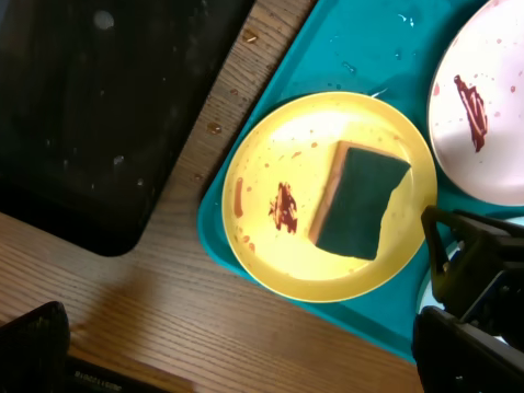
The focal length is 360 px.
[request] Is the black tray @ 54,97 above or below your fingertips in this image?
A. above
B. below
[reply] A. above
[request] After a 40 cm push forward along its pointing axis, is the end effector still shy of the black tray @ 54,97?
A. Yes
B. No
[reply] B. No
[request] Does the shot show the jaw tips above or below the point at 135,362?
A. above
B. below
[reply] A. above
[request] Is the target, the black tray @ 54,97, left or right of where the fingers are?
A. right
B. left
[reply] B. left
